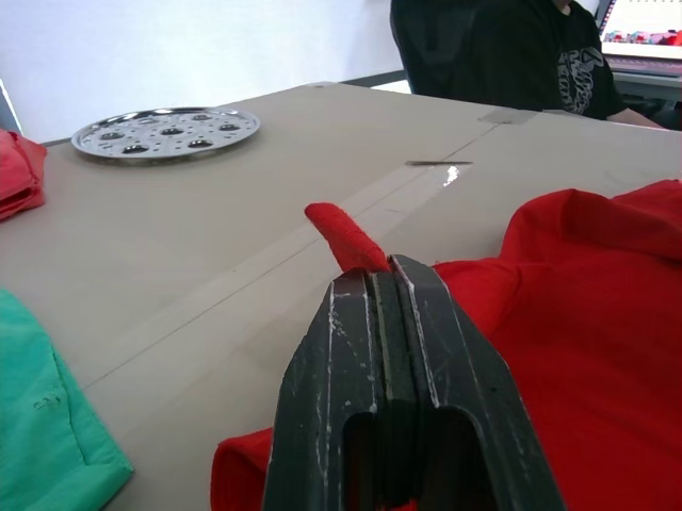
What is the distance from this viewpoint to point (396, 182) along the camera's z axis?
38.9 cm

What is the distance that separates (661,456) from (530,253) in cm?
12.5

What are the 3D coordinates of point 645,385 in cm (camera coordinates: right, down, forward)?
(12.8, 5.6, 17.5)

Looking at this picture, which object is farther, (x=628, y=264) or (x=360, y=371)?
(x=628, y=264)

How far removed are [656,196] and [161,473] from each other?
1.102 feet

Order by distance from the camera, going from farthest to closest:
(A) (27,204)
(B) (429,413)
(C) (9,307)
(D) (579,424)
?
(A) (27,204), (C) (9,307), (D) (579,424), (B) (429,413)

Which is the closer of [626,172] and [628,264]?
[628,264]

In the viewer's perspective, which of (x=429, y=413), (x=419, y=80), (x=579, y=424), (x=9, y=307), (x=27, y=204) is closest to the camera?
(x=429, y=413)

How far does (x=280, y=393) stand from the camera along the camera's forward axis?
0.061 metres

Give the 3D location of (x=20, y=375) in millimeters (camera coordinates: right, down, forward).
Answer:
(-134, 50, 172)

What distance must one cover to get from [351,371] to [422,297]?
0.062ft

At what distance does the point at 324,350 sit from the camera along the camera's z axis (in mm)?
64

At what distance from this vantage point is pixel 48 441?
0.496 feet

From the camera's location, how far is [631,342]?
194 millimetres

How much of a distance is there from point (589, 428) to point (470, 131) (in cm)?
44.2

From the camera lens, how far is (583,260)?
0.254m

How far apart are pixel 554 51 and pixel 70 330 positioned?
1.109 m

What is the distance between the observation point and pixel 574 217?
0.905 feet

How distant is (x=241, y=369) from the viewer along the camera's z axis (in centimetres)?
19.2

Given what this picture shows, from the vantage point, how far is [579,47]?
39.73 inches

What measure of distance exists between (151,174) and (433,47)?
2.672 ft

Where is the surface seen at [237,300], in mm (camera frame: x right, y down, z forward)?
(-59, 26, 238)

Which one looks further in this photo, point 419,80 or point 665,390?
point 419,80
